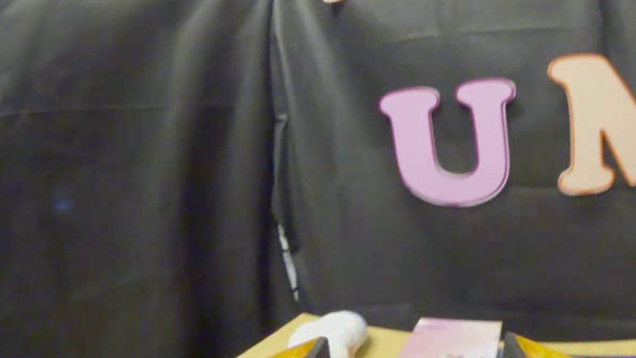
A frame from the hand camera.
camera range to the spot at (563, 243): 0.644 m
direct distance the spot at (309, 68)–the spot at (474, 41): 0.452 m
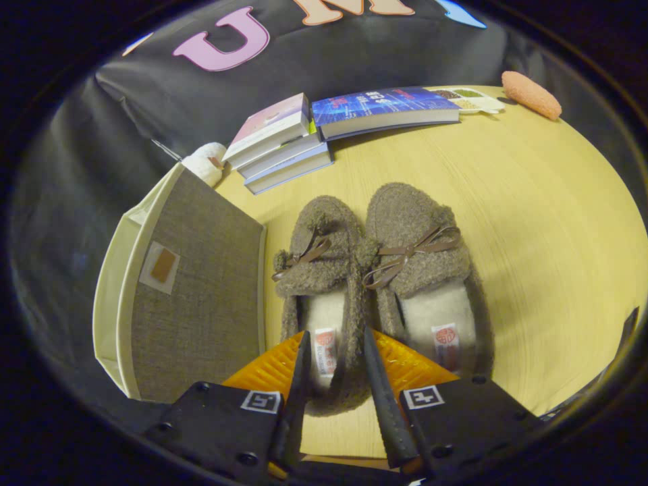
camera range to the spot at (301, 372): 0.090 m
direct distance the spot at (467, 177)–the spot at (272, 168): 0.303 m
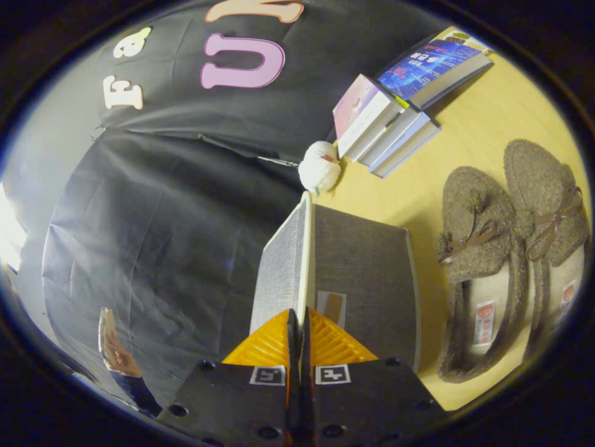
camera range to the spot at (186, 307): 0.572 m
direct distance the spot at (163, 302)–the spot at (152, 141): 0.830 m
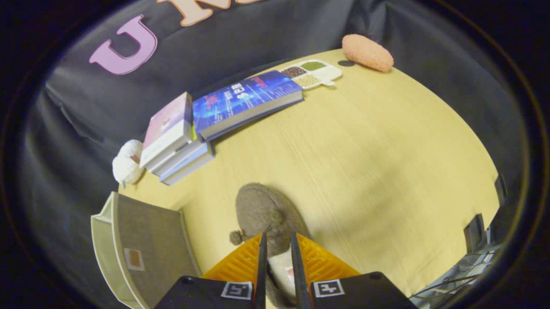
camera range to the spot at (290, 107): 0.398 m
direct distance the spot at (162, 173)–the spot at (175, 132): 0.126 m
